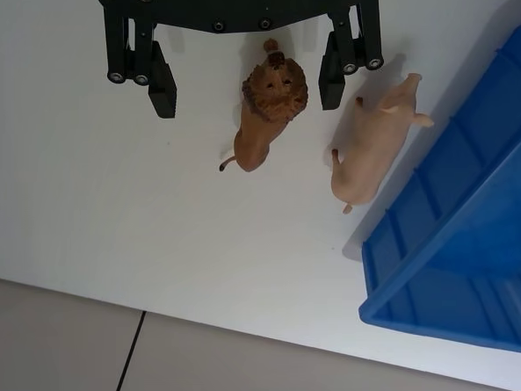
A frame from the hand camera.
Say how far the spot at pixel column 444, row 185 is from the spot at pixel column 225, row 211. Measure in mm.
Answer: 181mm.
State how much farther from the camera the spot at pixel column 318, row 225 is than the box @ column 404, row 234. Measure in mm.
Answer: 61mm.
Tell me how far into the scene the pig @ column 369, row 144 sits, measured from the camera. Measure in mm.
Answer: 208mm.
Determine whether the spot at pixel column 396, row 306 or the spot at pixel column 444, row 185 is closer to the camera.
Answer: The spot at pixel column 444, row 185.
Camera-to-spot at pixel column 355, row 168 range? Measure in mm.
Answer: 219mm.
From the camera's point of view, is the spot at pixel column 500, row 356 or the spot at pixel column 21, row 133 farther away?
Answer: The spot at pixel column 500, row 356.
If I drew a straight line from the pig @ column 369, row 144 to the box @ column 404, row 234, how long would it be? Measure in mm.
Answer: 95mm.
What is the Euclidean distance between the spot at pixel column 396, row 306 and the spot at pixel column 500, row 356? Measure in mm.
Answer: 294mm.
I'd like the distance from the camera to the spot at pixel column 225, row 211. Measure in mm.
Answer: 320mm.
